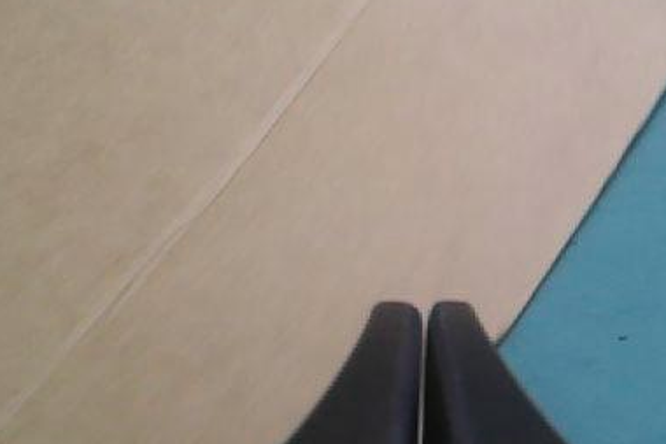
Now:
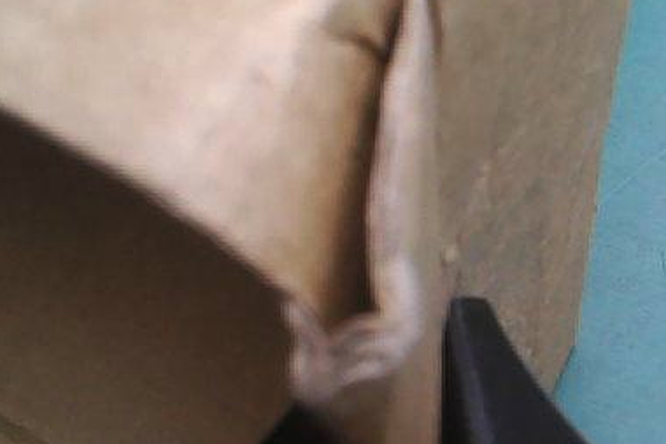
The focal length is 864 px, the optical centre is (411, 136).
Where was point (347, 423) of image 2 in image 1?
on the gripper
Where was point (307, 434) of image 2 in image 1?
on the gripper
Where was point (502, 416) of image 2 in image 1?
on the gripper
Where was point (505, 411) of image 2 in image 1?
on the gripper
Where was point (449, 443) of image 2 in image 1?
on the gripper
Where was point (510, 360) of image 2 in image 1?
on the gripper
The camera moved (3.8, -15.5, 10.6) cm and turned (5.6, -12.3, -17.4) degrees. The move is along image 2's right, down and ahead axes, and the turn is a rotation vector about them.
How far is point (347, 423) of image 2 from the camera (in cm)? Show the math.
Same point in image 1: it moves with the camera, so can't triangulate
Depth ≈ 7.3 cm
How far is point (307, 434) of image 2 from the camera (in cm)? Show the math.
Same point in image 1: it moves with the camera, so can't triangulate
Depth ≈ 8.2 cm
